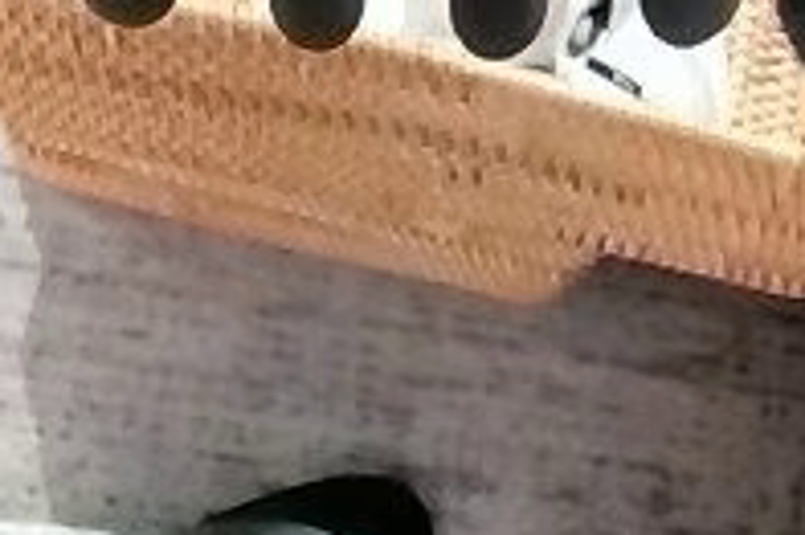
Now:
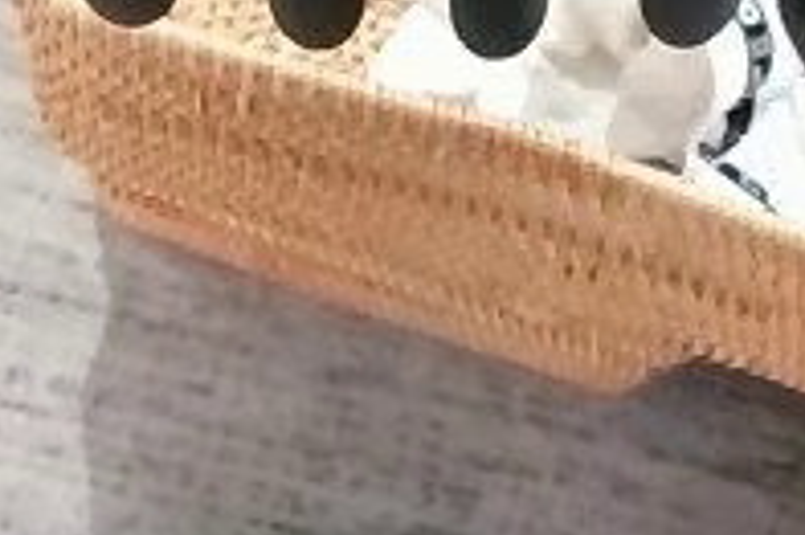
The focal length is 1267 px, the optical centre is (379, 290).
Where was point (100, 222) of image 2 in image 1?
[23, 184]
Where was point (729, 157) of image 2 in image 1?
[595, 53]
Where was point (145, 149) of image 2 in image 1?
[34, 96]
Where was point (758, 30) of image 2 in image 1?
out of view
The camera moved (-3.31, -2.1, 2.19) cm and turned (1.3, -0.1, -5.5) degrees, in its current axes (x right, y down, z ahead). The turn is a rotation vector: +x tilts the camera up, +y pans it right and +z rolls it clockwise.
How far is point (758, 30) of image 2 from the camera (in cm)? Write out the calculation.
In image 1: out of view, so can't triangulate
Estimated depth ≈ 39.8 cm
